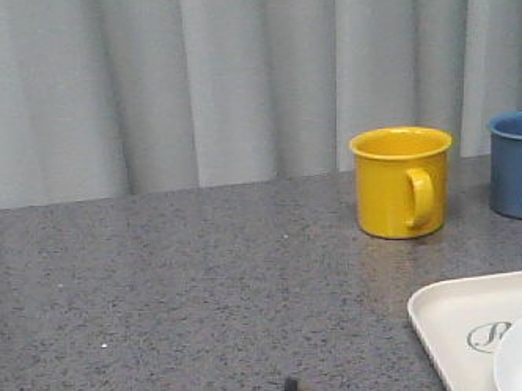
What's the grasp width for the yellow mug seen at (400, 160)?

Roughly 6.6 centimetres.

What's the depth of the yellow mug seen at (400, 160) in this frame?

55.0 centimetres, roughly.

